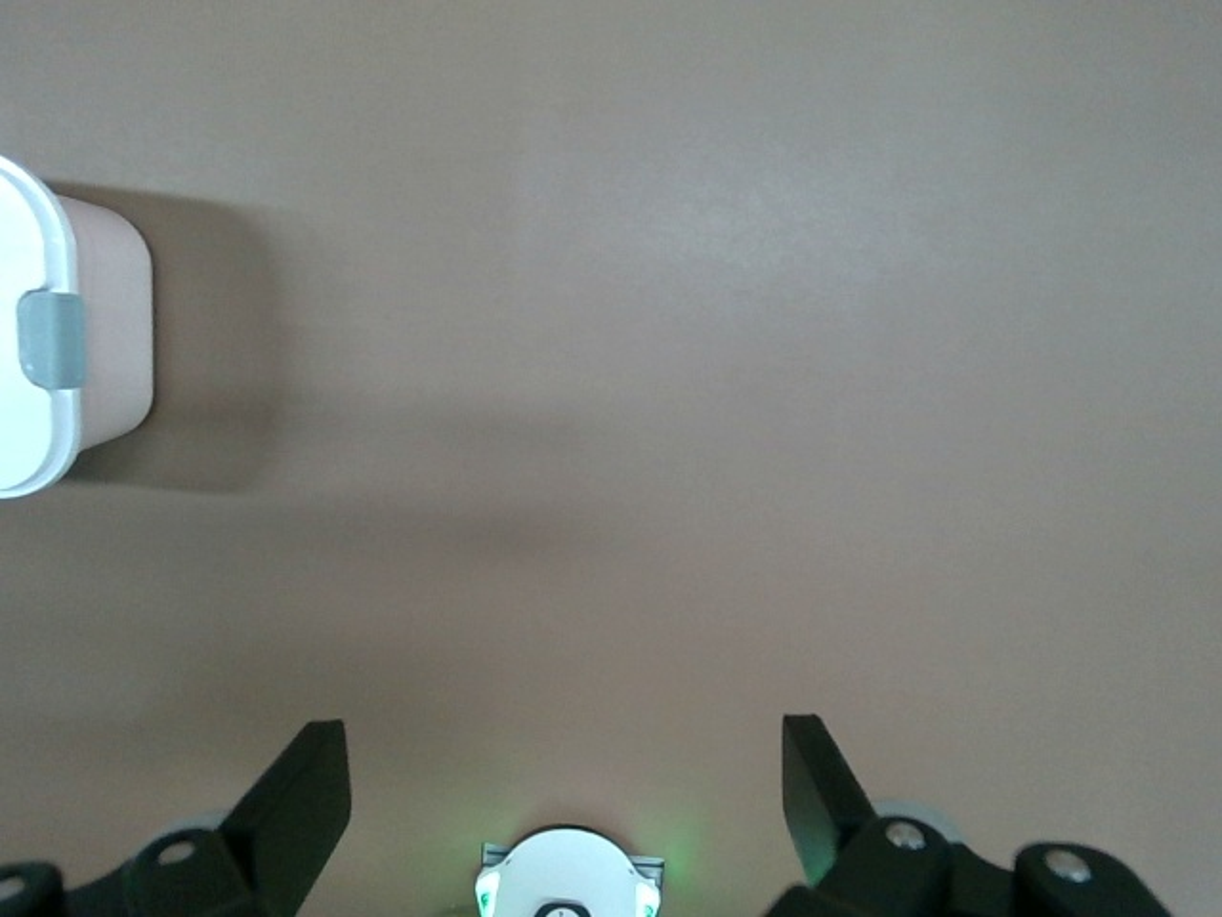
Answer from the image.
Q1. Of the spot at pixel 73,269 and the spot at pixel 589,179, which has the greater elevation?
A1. the spot at pixel 73,269

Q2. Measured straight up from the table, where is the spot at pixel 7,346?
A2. about 0.152 m

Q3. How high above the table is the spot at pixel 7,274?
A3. about 0.153 m

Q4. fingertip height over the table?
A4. about 0.504 m

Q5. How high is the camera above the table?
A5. about 0.651 m

